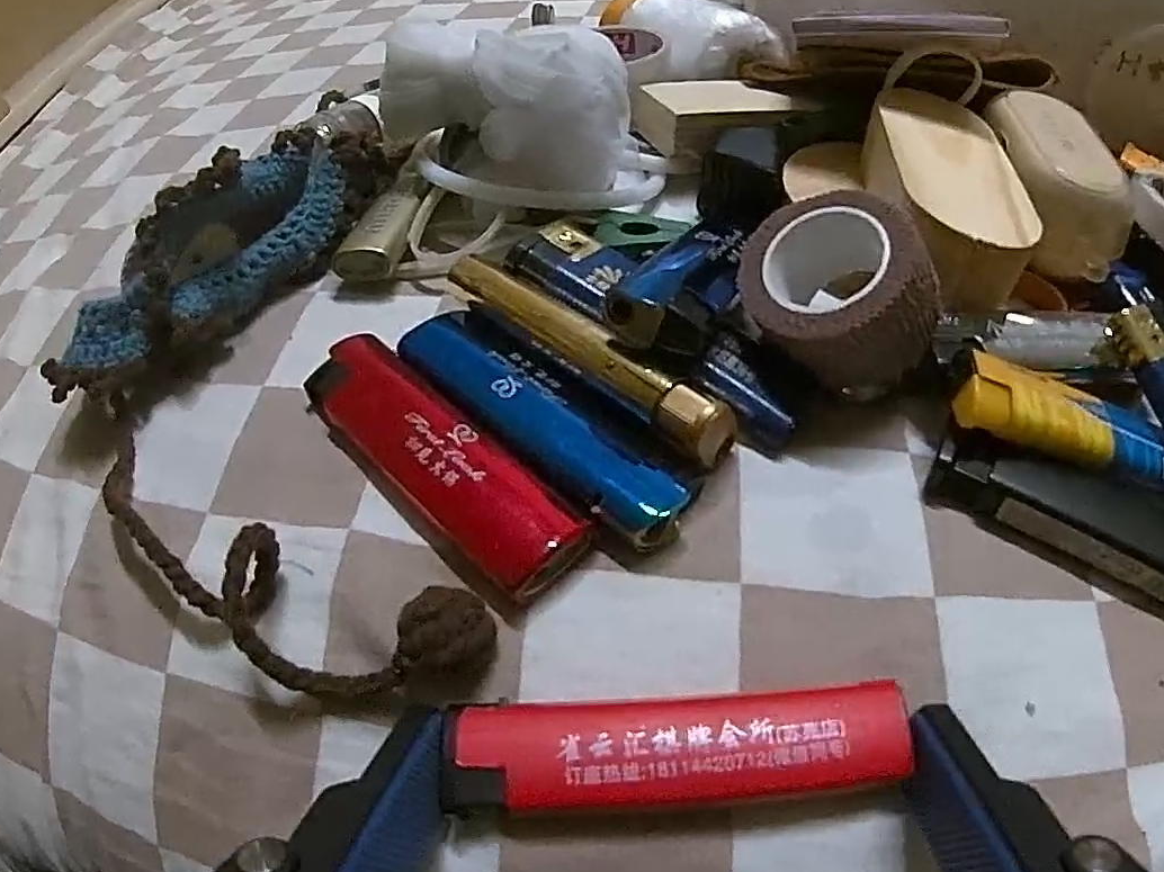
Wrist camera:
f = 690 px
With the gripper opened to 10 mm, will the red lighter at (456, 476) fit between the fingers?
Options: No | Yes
No
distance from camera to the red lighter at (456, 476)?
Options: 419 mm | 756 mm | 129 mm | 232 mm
129 mm
